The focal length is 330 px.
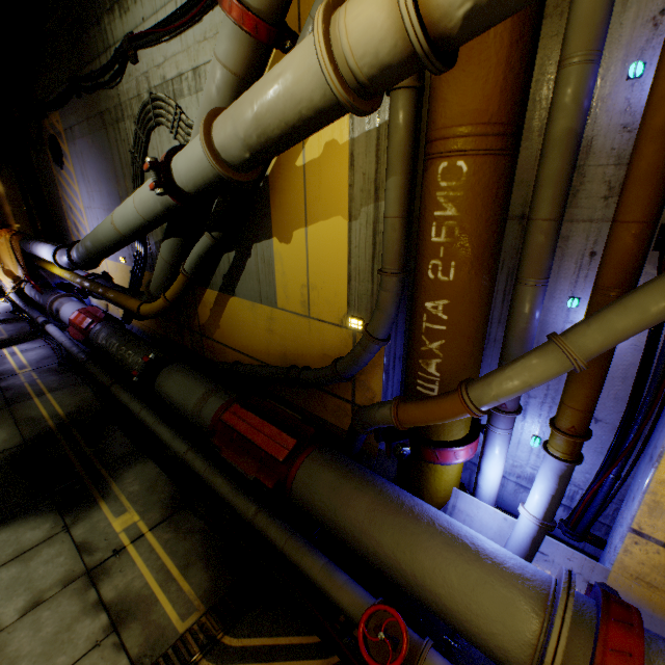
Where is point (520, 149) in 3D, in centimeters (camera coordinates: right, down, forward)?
(162, -159, 288)

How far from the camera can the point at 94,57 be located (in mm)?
6434

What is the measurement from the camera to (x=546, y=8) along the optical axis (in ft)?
8.29

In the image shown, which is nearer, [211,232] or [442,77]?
[442,77]

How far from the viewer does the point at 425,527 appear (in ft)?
9.61

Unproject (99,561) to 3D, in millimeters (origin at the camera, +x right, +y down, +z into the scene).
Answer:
(-2416, 2373, 3443)

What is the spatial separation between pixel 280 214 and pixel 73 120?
7.53m

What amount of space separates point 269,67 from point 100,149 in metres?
5.90

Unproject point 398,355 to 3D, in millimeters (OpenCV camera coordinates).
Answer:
(833, 295, 4195)

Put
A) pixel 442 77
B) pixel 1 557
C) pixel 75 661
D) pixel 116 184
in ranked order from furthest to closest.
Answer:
1. pixel 116 184
2. pixel 1 557
3. pixel 75 661
4. pixel 442 77

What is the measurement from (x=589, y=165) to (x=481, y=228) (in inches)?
37.1

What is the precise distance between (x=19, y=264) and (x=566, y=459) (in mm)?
16067

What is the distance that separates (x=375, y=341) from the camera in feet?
11.7

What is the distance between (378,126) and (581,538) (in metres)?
4.57

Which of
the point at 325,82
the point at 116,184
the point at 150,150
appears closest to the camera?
the point at 325,82

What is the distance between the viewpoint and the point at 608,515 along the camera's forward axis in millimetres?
3252

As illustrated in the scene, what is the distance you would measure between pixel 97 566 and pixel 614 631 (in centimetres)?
443

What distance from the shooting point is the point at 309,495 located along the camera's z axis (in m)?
3.51

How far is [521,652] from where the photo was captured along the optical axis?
7.50 feet

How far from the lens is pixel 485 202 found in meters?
2.62

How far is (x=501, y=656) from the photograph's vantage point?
237cm

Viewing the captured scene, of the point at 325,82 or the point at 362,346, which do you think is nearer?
the point at 325,82

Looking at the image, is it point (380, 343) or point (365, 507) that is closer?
point (365, 507)
